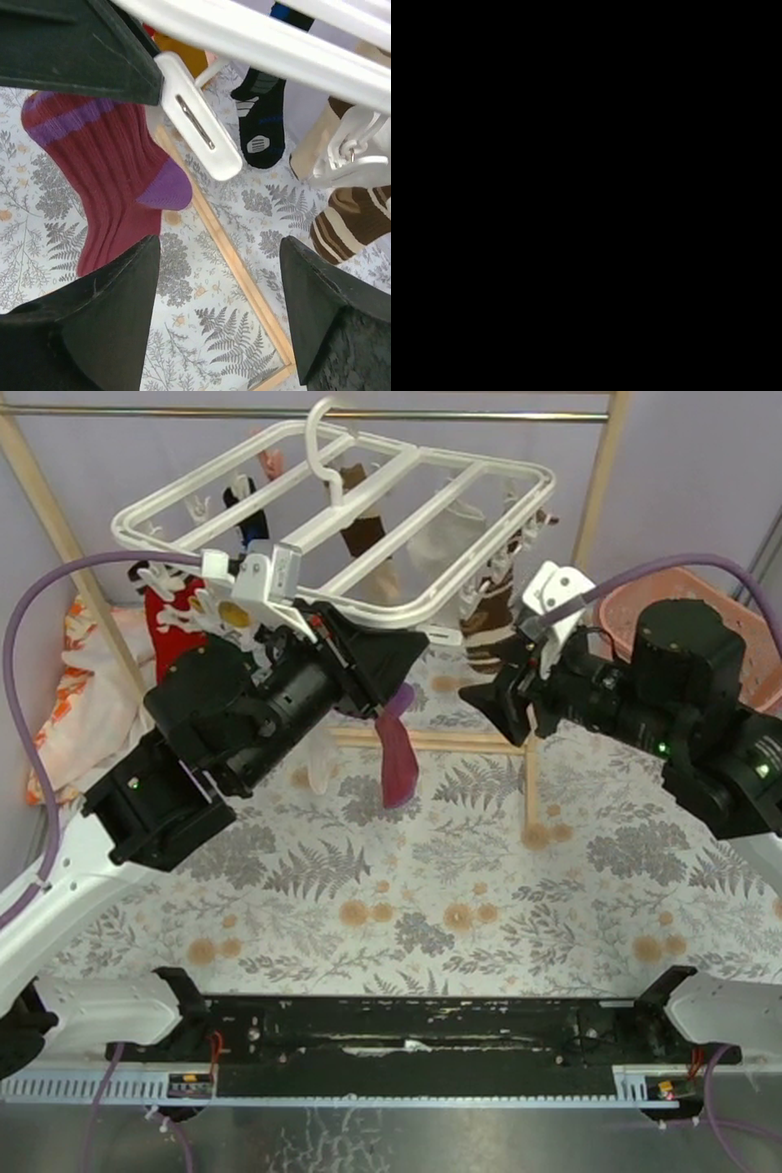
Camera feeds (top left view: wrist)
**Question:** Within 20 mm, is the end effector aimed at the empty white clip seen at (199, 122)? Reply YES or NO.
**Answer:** NO

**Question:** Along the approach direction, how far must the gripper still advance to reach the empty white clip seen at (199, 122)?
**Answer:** 0.026 m

